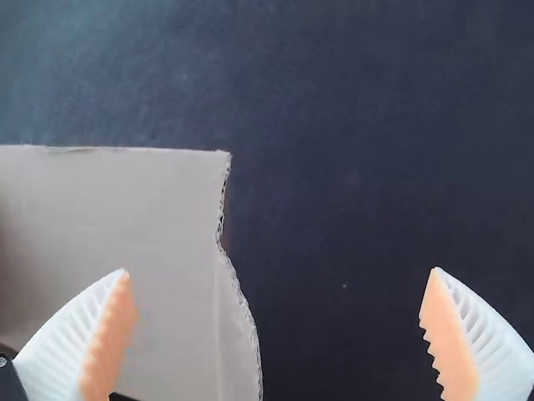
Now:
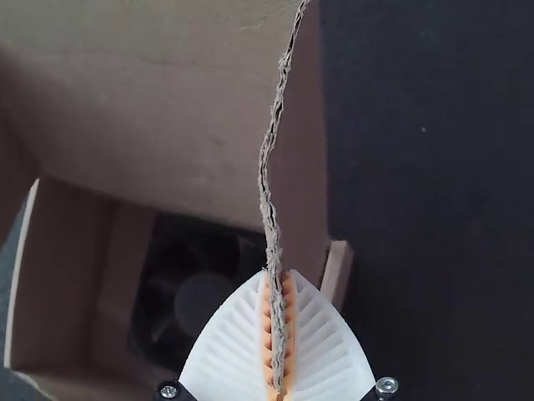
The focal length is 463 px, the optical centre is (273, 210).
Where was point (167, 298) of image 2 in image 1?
out of view
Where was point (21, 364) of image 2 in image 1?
out of view
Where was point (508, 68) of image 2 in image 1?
[437, 204]
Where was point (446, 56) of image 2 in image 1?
[370, 201]
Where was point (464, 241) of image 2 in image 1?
[386, 388]
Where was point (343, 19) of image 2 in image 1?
[264, 170]
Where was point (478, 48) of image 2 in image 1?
[405, 186]
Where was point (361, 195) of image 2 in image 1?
[283, 353]
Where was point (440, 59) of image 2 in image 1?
[363, 206]
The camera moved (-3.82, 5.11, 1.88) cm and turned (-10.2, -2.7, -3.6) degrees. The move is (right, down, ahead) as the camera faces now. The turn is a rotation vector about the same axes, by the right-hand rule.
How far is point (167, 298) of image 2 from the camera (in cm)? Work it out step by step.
Match in image 1: out of view, so can't triangulate
Estimated depth ~ 27.2 cm
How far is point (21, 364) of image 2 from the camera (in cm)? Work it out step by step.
Match in image 1: out of view, so can't triangulate
Estimated depth ~ 22.9 cm
